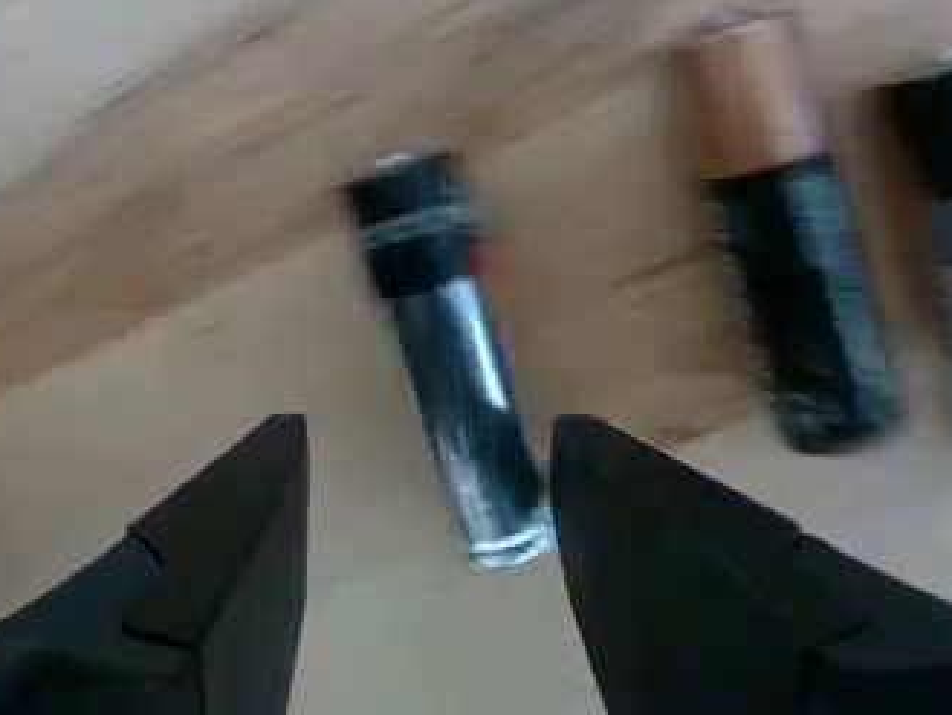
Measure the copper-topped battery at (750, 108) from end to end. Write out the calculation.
Actual span: about 1.7 cm
Opposite edges: (728, 17), (766, 169)
Span in the image = sqrt((766 - 728)^2 + (169 - 17)^2) = 157 px
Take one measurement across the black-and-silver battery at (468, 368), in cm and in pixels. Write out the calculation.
Actual span: about 5.4 cm
Opposite edges: (395, 158), (534, 557)
Span in the image = sqrt((534 - 395)^2 + (557 - 158)^2) = 423 px
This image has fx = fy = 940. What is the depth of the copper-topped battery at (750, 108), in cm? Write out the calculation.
Depth = focal length * actual span / span in the image = 940 * 1.7 / 157 = 10.2 cm
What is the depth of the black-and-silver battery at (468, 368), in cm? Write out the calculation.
Depth = focal length * actual span / span in the image = 940 * 5.4 / 423 = 12.0 cm
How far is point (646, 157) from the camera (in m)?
0.109
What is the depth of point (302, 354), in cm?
12.5
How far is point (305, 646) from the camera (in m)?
0.138
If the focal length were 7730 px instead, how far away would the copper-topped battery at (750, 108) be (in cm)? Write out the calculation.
Depth = focal length * actual span / span in the image = 7730 * 1.7 / 157 = 83.7 cm
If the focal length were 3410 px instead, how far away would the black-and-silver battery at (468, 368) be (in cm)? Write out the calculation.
Depth = focal length * actual span / span in the image = 3410 * 5.4 / 423 = 43.5 cm
